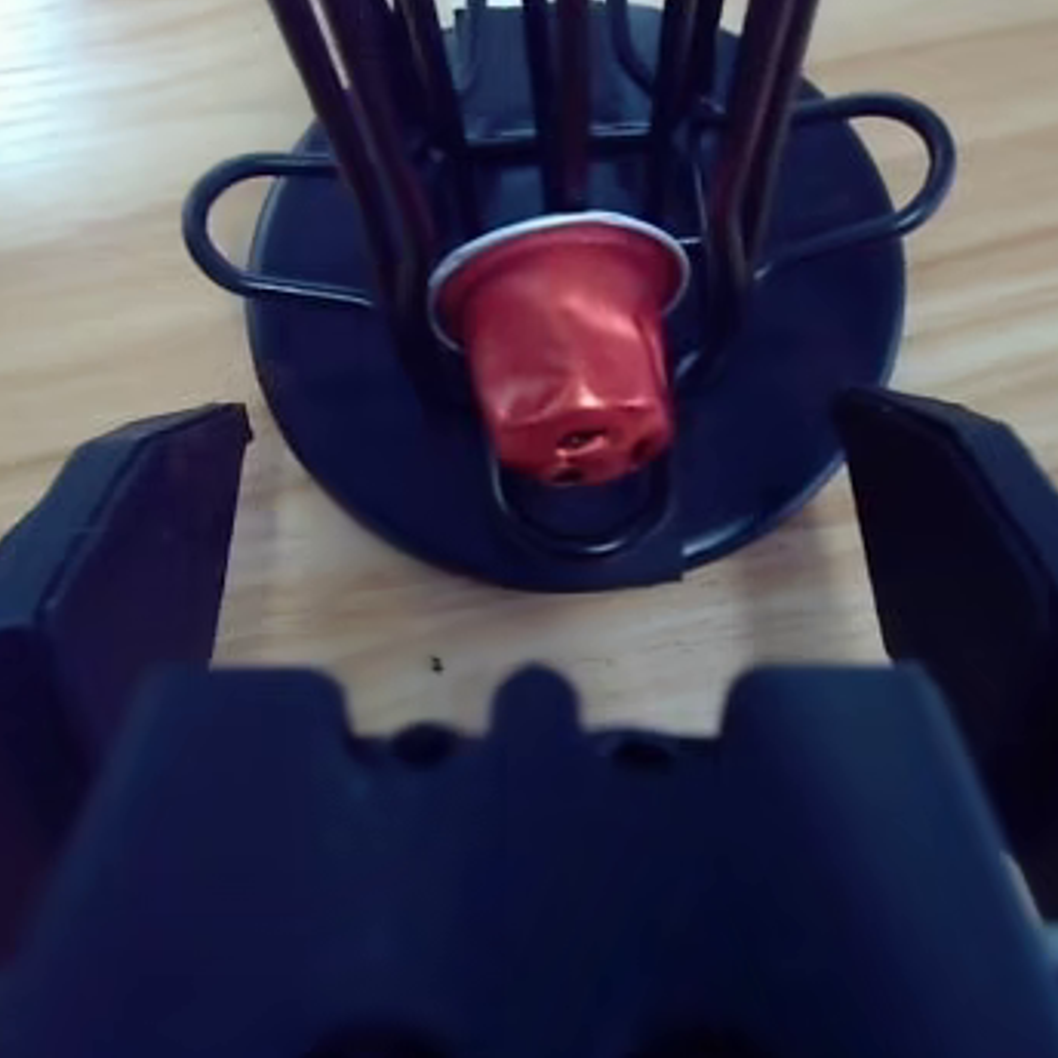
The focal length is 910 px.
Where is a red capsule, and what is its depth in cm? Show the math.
Position in the image: (561, 361)
Endpoints: (559, 216), (559, 484)
Size in the image = 484 - 216 = 268 px
Real size ≈ 3.4 cm
Depth = focal length × real size / size in the image = 910 × 3.4 / 268 = 11.5 cm
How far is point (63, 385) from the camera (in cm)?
16.1
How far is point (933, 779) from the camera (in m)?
0.051
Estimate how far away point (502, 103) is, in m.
0.158
